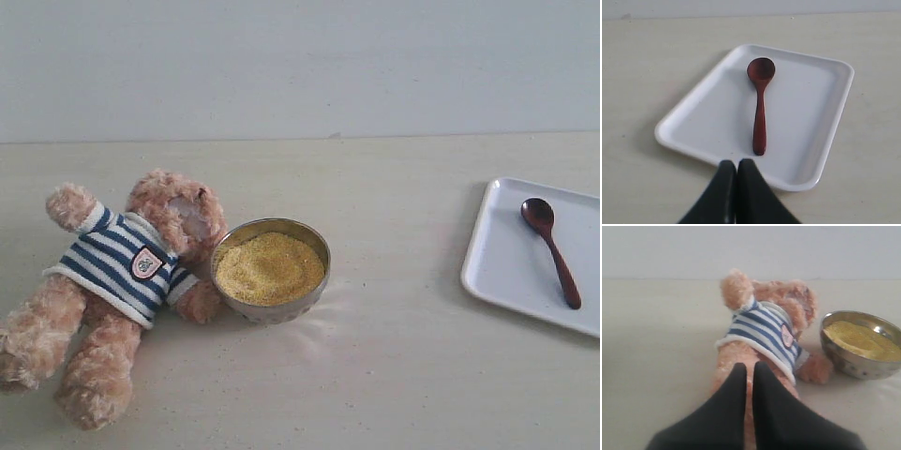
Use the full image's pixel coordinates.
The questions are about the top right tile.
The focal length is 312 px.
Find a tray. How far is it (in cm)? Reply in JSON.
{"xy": [721, 112], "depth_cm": 40.8}
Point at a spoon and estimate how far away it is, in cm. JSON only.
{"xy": [758, 105], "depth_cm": 40.8}
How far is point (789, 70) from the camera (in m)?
0.485
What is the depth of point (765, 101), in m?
0.425
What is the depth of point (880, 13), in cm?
65.3
